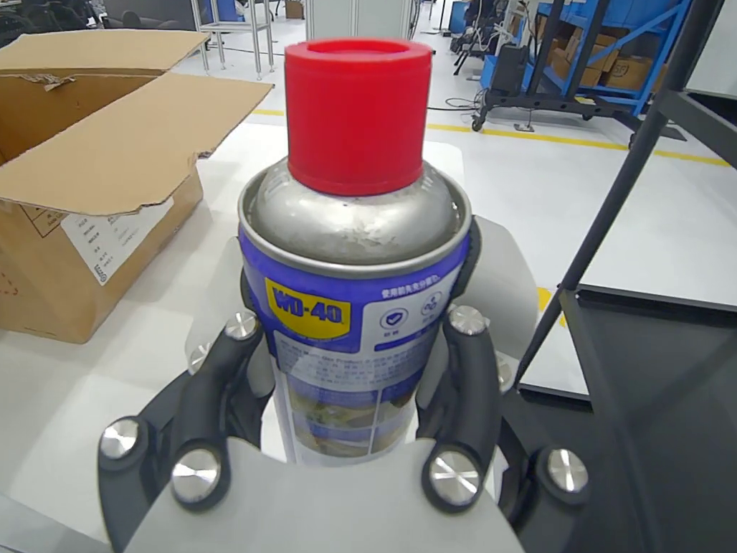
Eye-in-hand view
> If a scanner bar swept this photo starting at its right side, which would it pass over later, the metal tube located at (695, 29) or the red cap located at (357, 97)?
the red cap
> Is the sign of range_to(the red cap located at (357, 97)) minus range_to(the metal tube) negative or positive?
negative
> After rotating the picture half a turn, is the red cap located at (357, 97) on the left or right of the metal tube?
right
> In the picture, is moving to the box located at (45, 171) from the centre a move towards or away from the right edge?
away from
